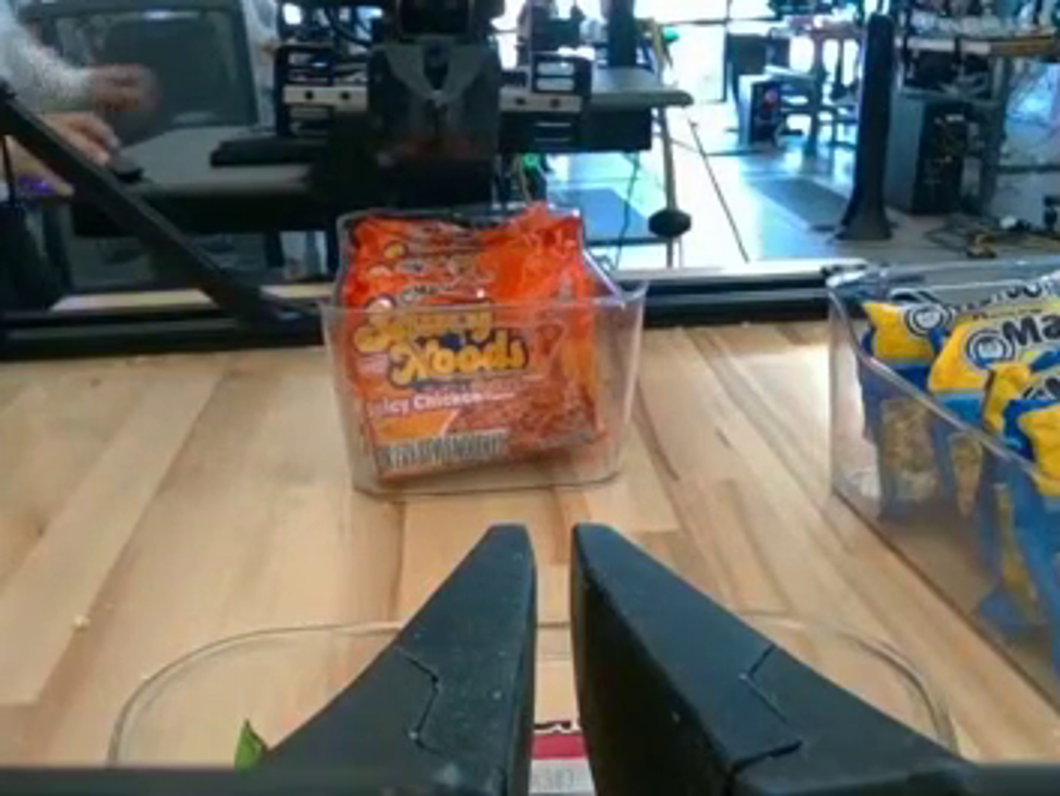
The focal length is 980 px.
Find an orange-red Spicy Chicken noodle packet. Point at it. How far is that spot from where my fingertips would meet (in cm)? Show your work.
Where the fingertips would meet: pixel (563, 561), depth ~ 10.9 cm
Orange-red Spicy Chicken noodle packet: pixel (463, 343), depth ~ 52.3 cm
Forward = object depth - fingertip depth = 52.3 - 10.9 = 41.4 cm
Right of the fingertips ~ -1.3 cm
Down from the fingertips ~ -4.6 cm
Straight-line distance = sqrt(forward**2 + right**2 + down**2) = sqrt(41.4**2 + (-1.3)**2 + (-4.6)**2) = 41.7 cm
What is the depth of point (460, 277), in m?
0.549
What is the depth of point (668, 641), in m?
0.077
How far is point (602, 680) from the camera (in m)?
0.093
